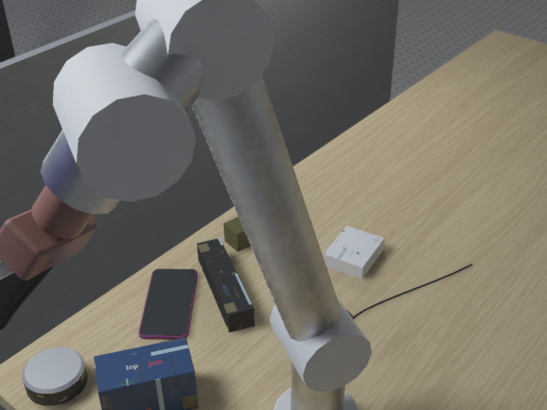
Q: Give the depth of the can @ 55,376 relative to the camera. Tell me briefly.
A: 103.2 cm from the camera.
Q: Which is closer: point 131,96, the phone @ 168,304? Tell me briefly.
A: Point 131,96 is closest.
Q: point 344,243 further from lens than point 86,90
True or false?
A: True
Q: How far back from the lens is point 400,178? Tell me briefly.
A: About 148.1 cm from the camera.
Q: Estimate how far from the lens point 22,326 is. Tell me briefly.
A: 154.5 cm from the camera.
